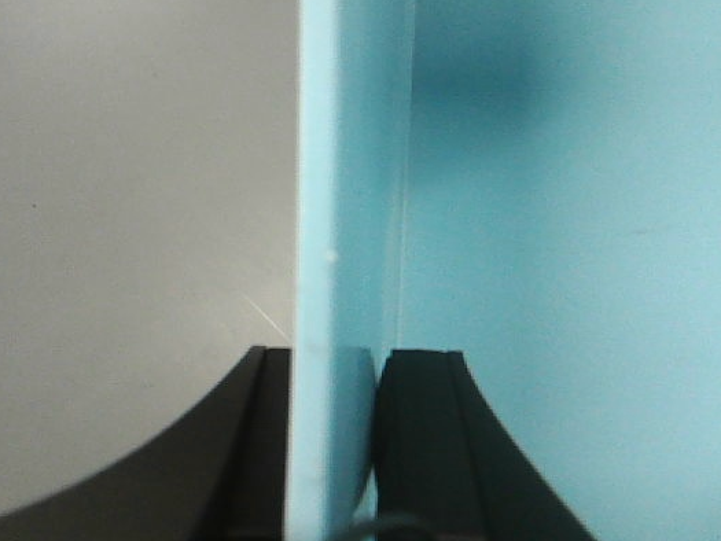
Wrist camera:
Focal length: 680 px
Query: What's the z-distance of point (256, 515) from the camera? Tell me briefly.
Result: Approximately 3.0 inches.
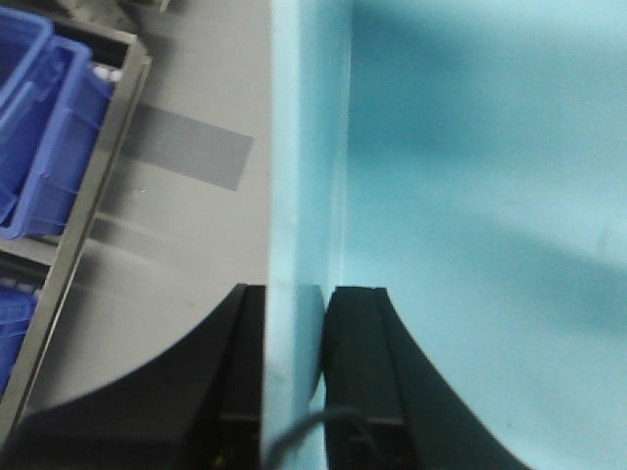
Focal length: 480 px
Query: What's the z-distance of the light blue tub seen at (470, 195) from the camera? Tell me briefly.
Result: Approximately 7.8 inches.
